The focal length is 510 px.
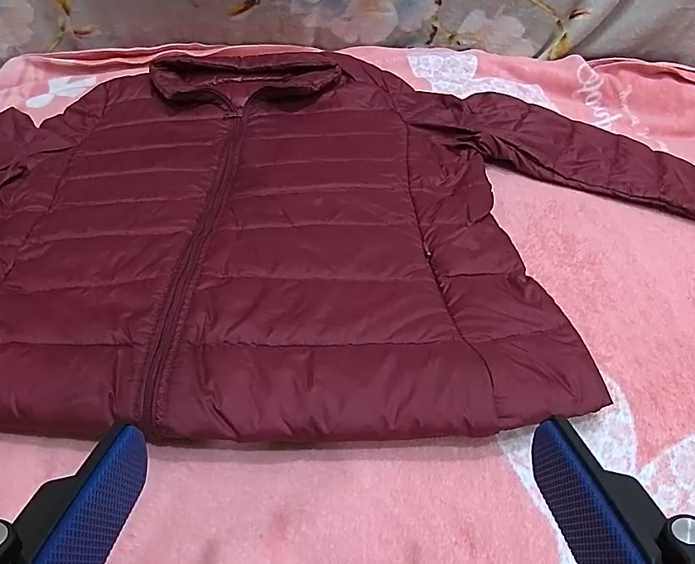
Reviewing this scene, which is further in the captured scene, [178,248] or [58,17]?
[58,17]

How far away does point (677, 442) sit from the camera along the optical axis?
0.271m

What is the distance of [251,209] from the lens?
0.429 metres

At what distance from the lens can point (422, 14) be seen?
71.1 cm

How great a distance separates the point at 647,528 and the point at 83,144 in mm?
617

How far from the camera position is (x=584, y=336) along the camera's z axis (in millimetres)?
340

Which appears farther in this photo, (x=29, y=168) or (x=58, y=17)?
(x=58, y=17)

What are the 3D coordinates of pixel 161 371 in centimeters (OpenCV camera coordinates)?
(-10.8, 5.2, 28.3)

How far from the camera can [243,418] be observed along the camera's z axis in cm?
27.2

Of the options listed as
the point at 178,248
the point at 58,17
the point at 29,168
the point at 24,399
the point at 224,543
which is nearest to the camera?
the point at 224,543

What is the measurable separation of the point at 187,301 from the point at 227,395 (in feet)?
0.268

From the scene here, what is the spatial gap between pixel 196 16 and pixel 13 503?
2.206ft

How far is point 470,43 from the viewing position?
29.35 inches

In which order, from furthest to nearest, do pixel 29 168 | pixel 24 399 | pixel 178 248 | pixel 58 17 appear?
1. pixel 58 17
2. pixel 29 168
3. pixel 178 248
4. pixel 24 399

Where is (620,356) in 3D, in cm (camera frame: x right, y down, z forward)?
(19.3, 5.2, 32.6)

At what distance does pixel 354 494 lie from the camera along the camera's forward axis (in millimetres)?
265

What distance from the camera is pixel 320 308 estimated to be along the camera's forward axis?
331 mm

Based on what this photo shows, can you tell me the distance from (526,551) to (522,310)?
16.5cm

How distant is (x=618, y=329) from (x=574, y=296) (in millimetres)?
44

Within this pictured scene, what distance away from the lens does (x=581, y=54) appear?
71.6 cm

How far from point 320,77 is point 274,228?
0.276 metres

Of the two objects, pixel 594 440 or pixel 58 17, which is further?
pixel 58 17

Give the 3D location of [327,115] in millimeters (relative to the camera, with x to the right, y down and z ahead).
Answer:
(-23, -191, 570)
